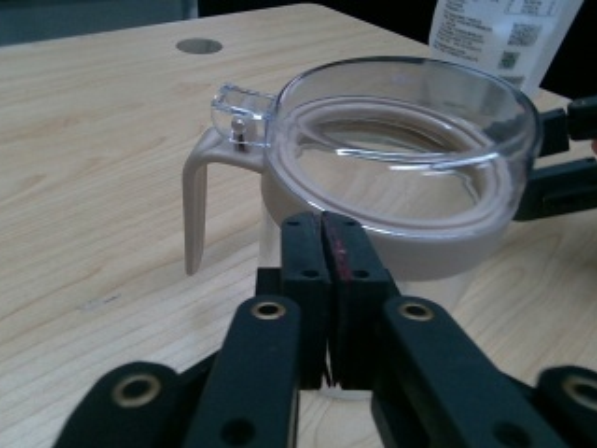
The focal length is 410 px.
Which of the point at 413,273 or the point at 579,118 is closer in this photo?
the point at 413,273

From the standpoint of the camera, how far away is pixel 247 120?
134 mm

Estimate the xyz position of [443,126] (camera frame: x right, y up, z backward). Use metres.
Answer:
(0.053, 0.036, -0.152)

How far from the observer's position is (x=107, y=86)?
0.339 metres

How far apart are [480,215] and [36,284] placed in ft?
0.626

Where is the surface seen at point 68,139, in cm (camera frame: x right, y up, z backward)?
(-16.3, 6.0, -27.5)

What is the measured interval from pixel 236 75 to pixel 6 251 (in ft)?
0.850

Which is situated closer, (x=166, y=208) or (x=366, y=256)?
(x=366, y=256)

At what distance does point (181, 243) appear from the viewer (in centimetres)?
21.5

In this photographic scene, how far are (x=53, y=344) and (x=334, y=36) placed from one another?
0.465 m

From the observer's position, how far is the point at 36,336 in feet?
0.542

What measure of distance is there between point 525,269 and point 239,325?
0.704ft

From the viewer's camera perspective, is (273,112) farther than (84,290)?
No

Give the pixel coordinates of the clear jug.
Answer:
(400, 176)

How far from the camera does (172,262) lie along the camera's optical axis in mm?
205

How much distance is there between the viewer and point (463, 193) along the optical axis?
0.111 m

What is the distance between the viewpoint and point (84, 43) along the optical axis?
40.2 centimetres

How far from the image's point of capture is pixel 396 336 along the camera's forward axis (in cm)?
6.6
